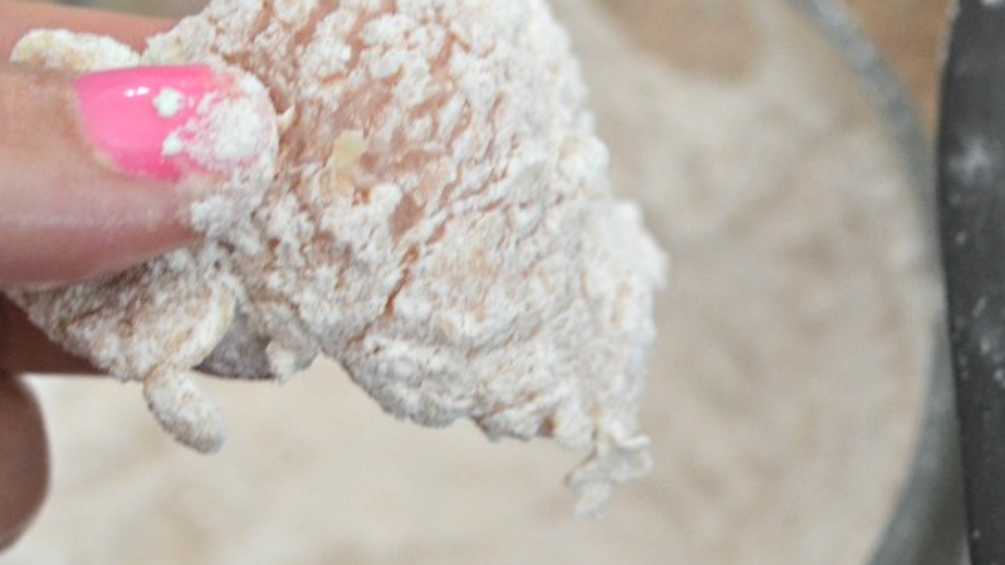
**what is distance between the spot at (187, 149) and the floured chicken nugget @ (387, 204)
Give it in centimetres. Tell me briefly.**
Straight-line distance, the spot at (187, 149) to the floured chicken nugget @ (387, 204): 1.4 centimetres.

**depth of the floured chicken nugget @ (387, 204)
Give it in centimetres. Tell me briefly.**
The distance from the camera to the floured chicken nugget @ (387, 204) is 19.6 centimetres.

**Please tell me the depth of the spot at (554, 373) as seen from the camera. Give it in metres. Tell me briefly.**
Seen from the camera, the spot at (554, 373) lies at a depth of 0.206 metres.

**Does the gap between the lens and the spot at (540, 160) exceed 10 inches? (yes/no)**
no

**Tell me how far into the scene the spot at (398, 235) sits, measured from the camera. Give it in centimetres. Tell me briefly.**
The spot at (398, 235) lies at roughly 19.7 centimetres from the camera.

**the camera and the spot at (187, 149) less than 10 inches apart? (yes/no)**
yes

